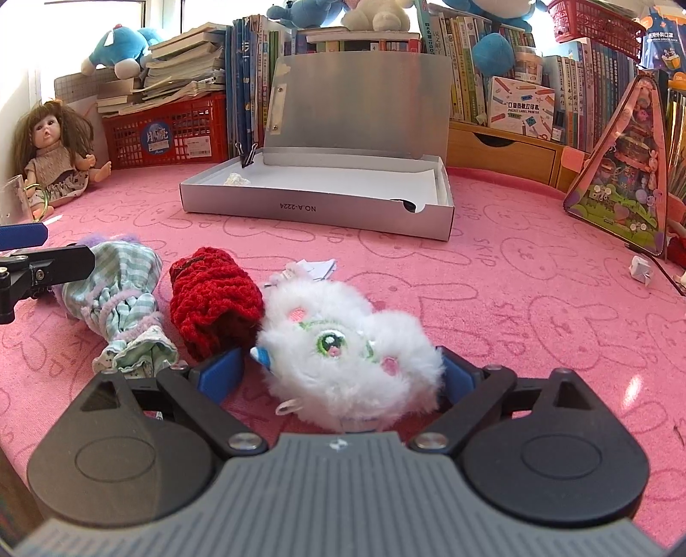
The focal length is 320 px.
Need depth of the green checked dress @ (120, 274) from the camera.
~13.7 cm
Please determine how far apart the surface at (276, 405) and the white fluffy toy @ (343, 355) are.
~4.9 cm
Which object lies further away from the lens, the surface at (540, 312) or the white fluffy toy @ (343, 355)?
the surface at (540, 312)
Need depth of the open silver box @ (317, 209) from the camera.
~29.8 cm
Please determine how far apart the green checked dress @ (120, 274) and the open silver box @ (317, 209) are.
~19.5 cm
